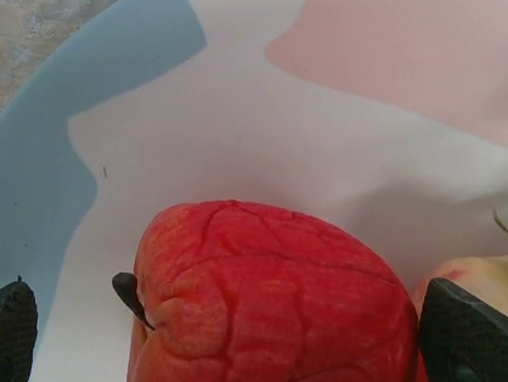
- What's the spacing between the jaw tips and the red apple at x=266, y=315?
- 1.7cm
